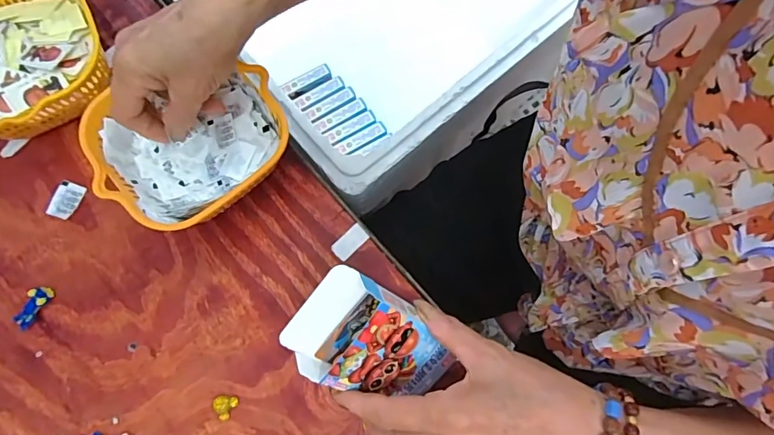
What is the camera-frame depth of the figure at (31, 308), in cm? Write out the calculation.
Edges: (51, 287), (20, 329)
Actual size across the line of sight ≈ 4.3 cm
Size in pixels = √((51 - 20)² + (329 - 287)²) = 52 px
Focal length ≈ 460 px
Depth = focal length · actual size / size in pixels = 460 · 4.3 / 52 = 38.0 cm
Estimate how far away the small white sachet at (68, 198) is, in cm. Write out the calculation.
Edges: (75, 183), (56, 218)
Actual size across the line of sight ≈ 3.4 cm
Size in pixels = √((75 - 56)² + (218 - 183)²) = 40 px
Depth = focal length · actual size / size in pixels = 460 · 3.4 / 40 = 39.1 cm
